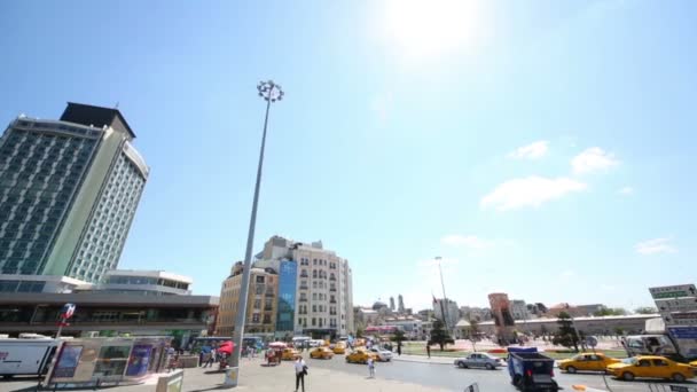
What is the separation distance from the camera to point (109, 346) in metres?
17.0

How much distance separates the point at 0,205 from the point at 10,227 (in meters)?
5.76

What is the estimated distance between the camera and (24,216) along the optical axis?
61500 millimetres

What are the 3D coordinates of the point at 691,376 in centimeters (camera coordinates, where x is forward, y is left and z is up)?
(1762, -2063, -1085)

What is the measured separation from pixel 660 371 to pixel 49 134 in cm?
10967

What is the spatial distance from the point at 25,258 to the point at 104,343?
2539 inches

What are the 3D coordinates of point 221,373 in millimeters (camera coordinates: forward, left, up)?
(22359, 9657, -13502)

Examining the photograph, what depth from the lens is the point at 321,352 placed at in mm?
35688

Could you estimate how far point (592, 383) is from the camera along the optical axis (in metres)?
17.1

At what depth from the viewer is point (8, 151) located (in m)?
67.1

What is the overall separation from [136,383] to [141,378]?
509 mm

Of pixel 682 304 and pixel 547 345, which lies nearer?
pixel 682 304

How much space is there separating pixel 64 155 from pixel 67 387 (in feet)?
256

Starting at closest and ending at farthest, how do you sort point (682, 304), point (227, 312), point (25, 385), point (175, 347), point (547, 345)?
1. point (25, 385)
2. point (682, 304)
3. point (175, 347)
4. point (547, 345)
5. point (227, 312)

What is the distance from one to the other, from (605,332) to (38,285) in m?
118

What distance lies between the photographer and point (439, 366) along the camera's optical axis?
1041 inches

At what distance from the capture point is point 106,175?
2921 inches

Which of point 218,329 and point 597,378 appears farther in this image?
point 218,329

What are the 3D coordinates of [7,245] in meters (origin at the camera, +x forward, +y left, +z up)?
(58.25, 67.73, -9.90)

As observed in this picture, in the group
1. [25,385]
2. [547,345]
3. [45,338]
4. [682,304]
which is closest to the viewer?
[25,385]

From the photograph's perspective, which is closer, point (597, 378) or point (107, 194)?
point (597, 378)

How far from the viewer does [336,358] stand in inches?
1454

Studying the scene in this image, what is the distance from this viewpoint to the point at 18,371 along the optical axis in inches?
756
